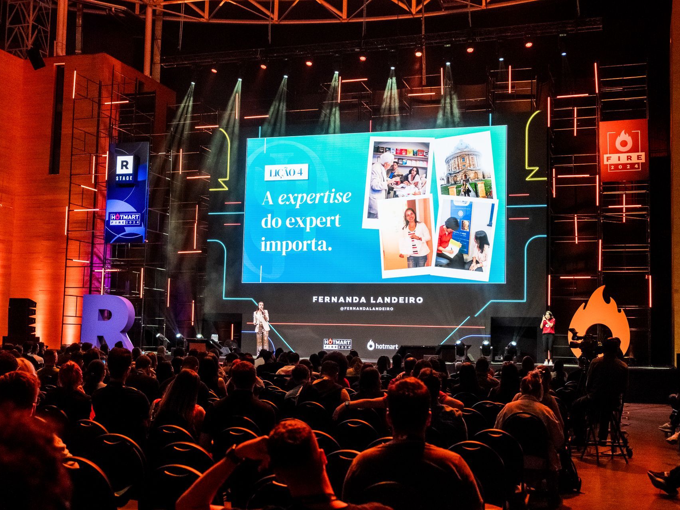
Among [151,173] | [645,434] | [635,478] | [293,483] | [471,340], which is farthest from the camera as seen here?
[151,173]

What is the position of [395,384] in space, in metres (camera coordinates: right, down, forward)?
(0.19, 0.44, 2.36)

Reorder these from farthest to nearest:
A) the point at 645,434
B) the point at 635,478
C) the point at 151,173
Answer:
the point at 151,173
the point at 645,434
the point at 635,478

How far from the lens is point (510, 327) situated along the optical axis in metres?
15.9

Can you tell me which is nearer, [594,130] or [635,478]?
[635,478]

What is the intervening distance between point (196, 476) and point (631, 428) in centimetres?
874

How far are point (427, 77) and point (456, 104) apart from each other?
2059mm

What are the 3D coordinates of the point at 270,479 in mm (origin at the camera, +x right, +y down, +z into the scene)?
(-260, 838, 2590)

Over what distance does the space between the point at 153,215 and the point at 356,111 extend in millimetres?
6036

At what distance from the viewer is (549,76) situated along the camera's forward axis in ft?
54.4

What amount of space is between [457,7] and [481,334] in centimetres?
921

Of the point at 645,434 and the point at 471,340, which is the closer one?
the point at 645,434

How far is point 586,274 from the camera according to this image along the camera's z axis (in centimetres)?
1597

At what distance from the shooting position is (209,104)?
2009 centimetres

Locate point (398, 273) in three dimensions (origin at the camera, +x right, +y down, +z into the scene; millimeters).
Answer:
(1334, 431, 15754)

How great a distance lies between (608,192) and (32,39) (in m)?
15.4

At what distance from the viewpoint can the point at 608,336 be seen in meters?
14.9

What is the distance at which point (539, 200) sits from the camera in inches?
597

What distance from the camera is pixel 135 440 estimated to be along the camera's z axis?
438cm

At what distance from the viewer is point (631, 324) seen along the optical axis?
16035 mm

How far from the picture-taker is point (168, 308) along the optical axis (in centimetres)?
1843

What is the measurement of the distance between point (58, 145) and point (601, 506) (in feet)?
55.5

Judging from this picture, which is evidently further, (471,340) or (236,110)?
(236,110)
